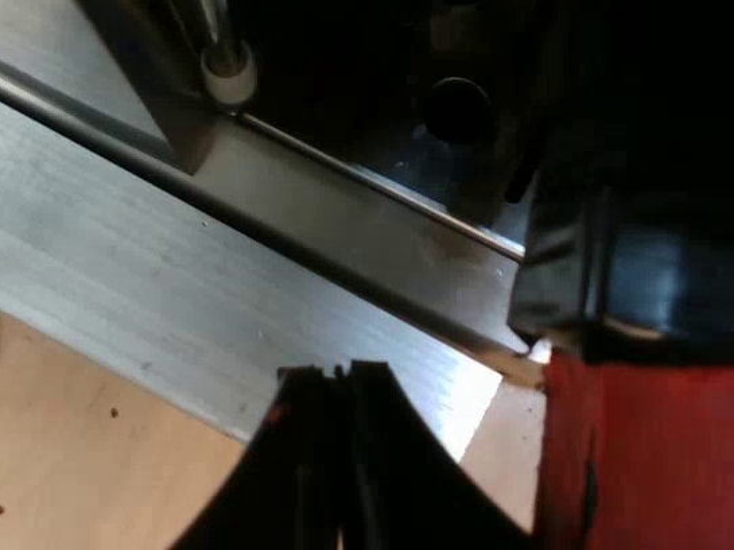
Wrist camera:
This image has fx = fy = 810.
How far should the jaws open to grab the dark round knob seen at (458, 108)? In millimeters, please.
20 millimeters.

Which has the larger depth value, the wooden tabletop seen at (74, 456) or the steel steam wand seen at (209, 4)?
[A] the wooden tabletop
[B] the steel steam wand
A

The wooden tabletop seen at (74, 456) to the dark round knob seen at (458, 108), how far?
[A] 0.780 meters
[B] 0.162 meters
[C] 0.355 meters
B

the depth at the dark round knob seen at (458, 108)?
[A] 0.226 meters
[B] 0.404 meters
A

